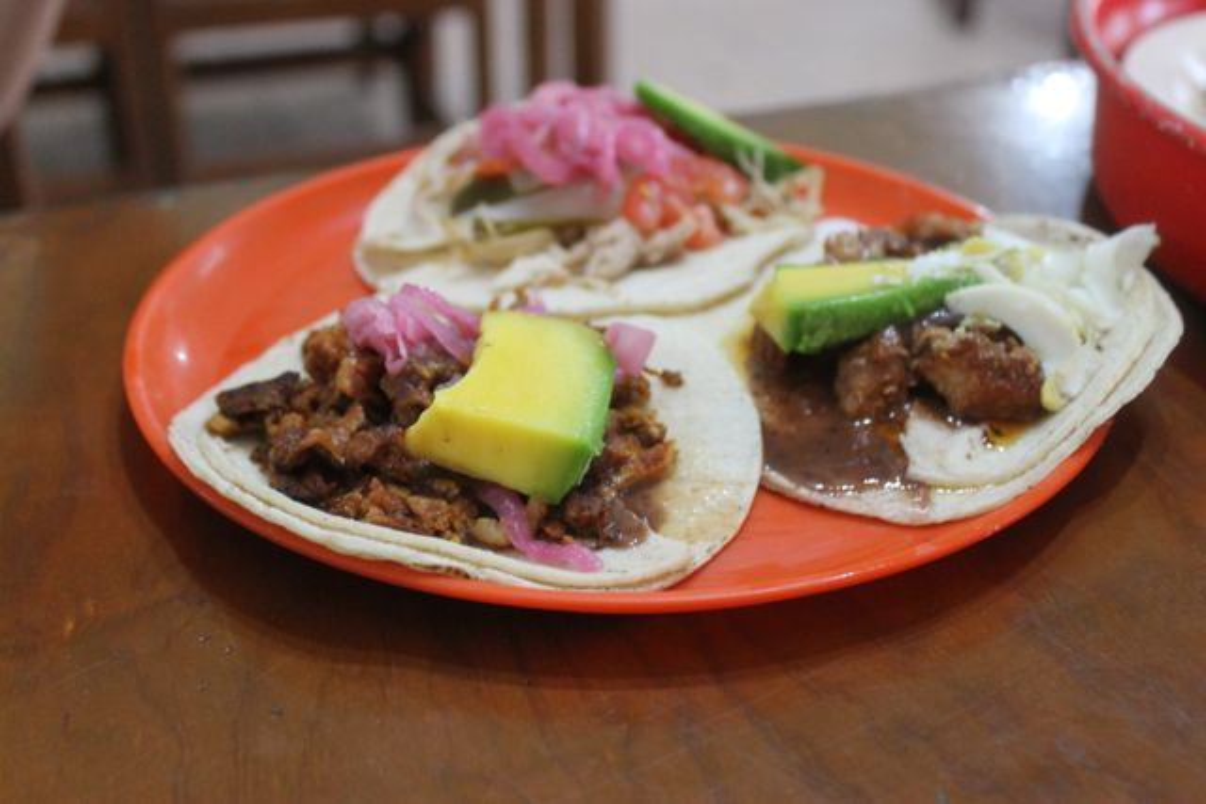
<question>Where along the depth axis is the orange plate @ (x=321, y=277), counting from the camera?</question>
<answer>0.539 metres</answer>
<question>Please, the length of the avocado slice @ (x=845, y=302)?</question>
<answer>0.056 metres</answer>
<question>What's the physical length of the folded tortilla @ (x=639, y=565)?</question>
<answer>0.125 metres</answer>
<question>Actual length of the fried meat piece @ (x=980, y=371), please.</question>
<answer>0.033 metres</answer>
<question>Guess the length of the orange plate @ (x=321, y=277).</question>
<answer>0.238 metres</answer>
